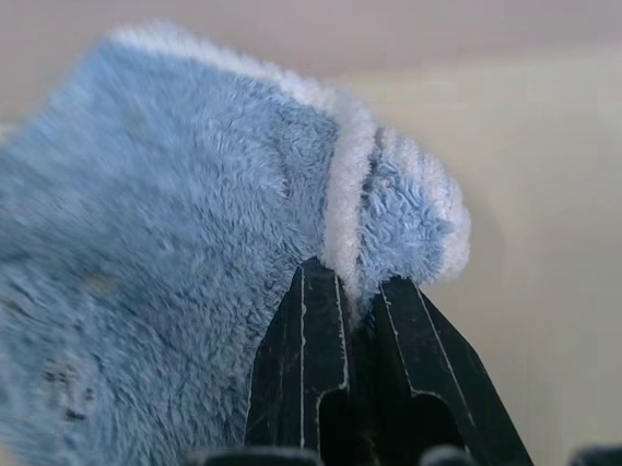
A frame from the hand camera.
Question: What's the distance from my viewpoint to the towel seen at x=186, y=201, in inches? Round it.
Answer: 4 in

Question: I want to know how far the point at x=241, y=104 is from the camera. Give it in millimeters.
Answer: 119 mm

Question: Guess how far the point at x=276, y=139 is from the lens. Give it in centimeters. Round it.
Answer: 11 cm

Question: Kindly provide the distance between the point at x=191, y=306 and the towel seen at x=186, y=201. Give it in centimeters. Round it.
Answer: 3 cm

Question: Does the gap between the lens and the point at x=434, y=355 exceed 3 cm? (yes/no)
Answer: Yes

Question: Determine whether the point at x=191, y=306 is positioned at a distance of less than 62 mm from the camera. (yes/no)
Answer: No

